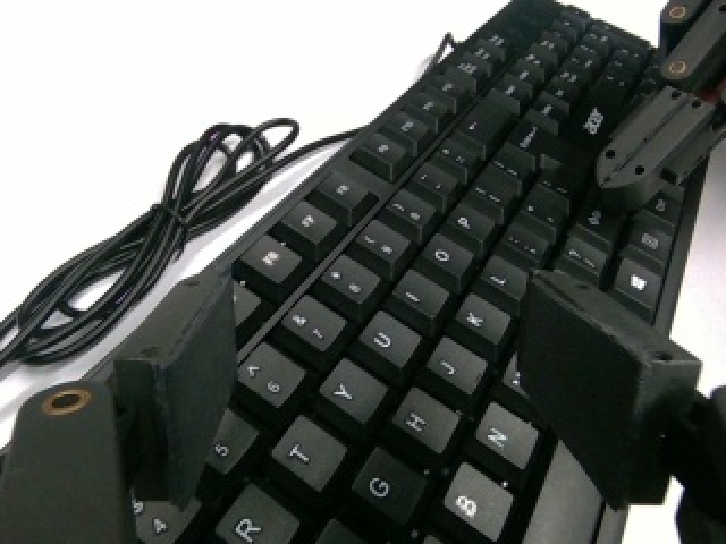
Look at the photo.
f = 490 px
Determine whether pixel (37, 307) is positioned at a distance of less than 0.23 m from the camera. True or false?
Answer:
True
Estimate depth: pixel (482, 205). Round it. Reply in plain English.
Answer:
Looks like 0.18 m.
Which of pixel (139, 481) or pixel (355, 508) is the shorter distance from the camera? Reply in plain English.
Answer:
That would be pixel (139, 481).
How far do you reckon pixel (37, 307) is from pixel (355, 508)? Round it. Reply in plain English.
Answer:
They're about 0.11 m apart.
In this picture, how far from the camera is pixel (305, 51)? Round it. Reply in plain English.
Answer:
0.25 m from the camera.
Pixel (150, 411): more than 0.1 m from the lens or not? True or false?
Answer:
False
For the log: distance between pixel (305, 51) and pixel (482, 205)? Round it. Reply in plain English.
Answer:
Straight line: 0.14 m.
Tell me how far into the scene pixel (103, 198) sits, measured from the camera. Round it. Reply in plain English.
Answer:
Roughly 0.17 m from the viewpoint.
